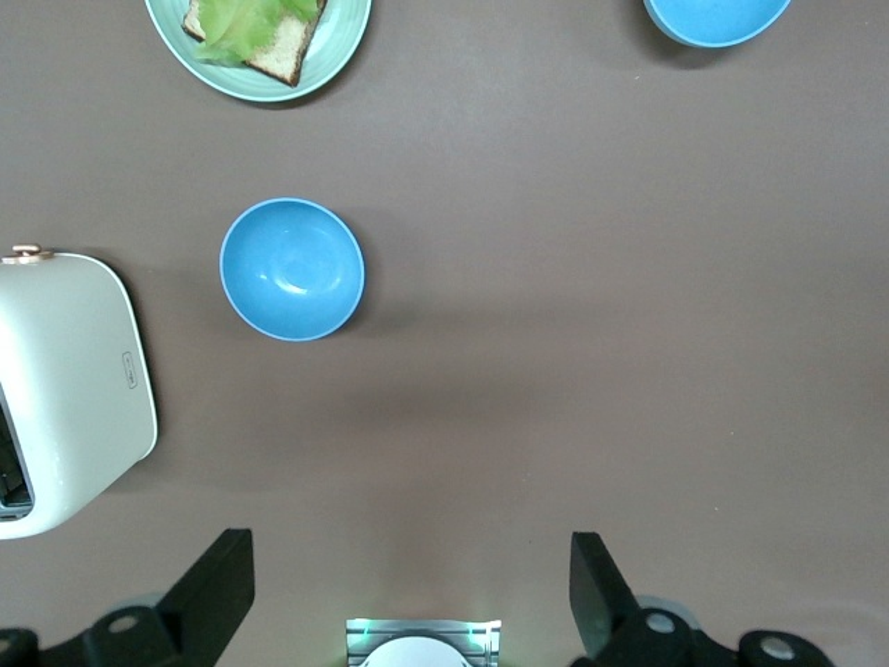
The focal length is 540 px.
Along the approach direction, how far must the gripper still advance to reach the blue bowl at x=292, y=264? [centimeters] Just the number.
38.5

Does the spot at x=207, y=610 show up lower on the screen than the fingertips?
yes

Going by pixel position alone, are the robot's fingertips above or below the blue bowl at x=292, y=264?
below

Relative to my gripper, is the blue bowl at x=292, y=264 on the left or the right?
left

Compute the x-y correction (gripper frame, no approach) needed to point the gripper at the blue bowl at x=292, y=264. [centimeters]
left 14.7; up 10.4

